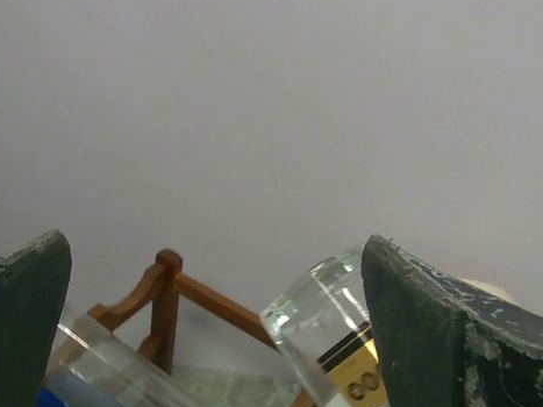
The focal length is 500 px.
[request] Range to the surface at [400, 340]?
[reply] Approximately 11.8 cm.
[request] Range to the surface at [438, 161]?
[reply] Approximately 62.0 cm.
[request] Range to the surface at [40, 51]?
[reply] Approximately 55.0 cm.
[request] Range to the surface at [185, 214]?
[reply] Approximately 65.2 cm.
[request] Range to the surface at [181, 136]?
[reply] Approximately 60.0 cm.
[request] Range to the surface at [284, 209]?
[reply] Approximately 65.0 cm.
